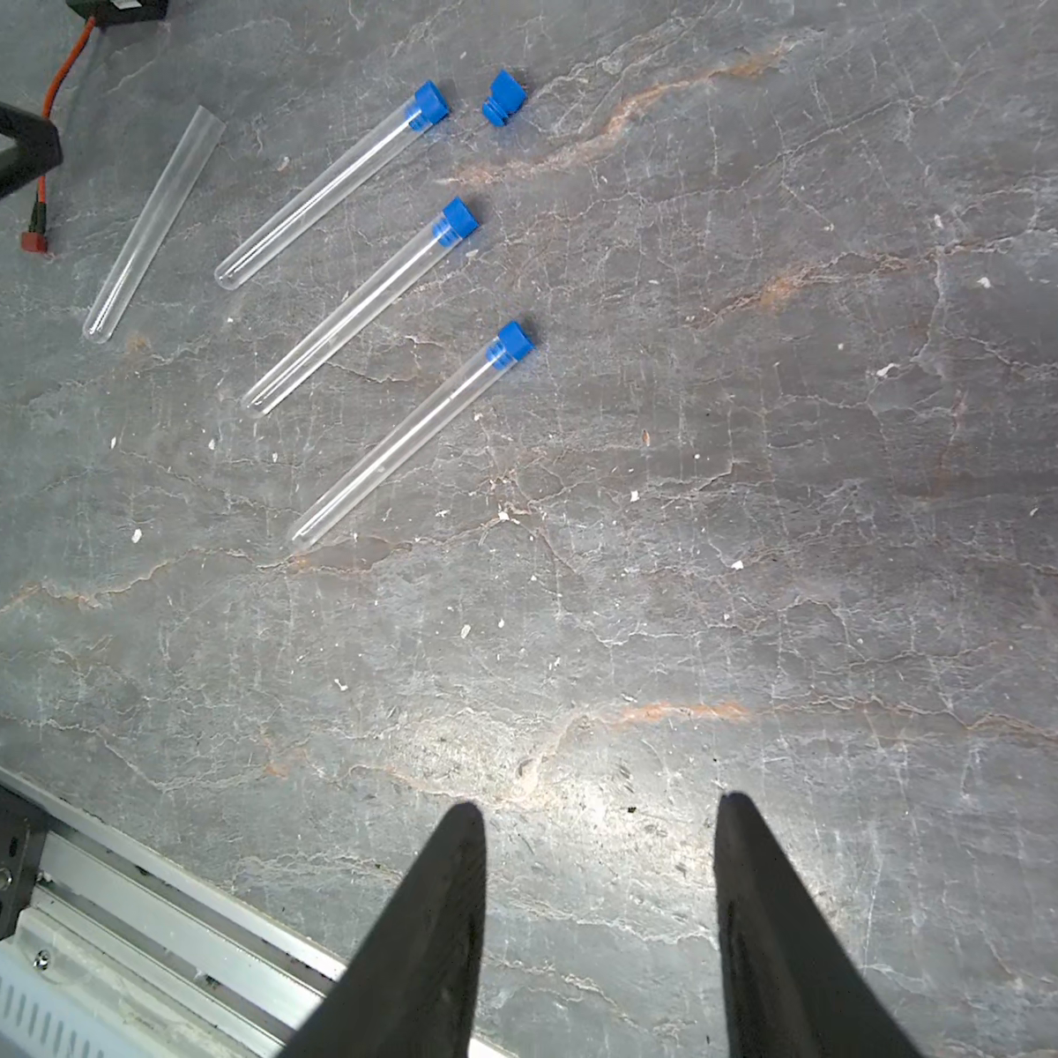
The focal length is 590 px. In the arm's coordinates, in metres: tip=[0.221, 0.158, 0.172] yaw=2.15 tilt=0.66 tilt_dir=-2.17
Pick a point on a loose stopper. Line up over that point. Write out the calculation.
Loose stopper: pixel (502, 98)
Spot straight below the gripper: (706, 697)
Gap right in the image ~ -0.093 m
Gap up in the image ~ 0.269 m
Image right, in the arm's axes = (cos(yaw), sin(yaw)) = (cos(2.15), sin(2.15)) = (-0.547, 0.837)
Image up, in the arm's axes = (-sin(yaw), cos(yaw)) = (-0.837, -0.547)
Move = gap right * image right + gap up * image up = -0.093 * (-0.547, 0.837) + 0.269 * (-0.837, -0.547) = (-0.174, -0.225) m
Target = tip + move = (0.221, 0.158) + (-0.174, -0.225) = (0.047, -0.067) m
Distance to move = sqrt((-0.174)**2 + (-0.225)**2) = 0.284 m
Lined up before moving (within 0.02 m)? 0.284 >= 0.02, so no
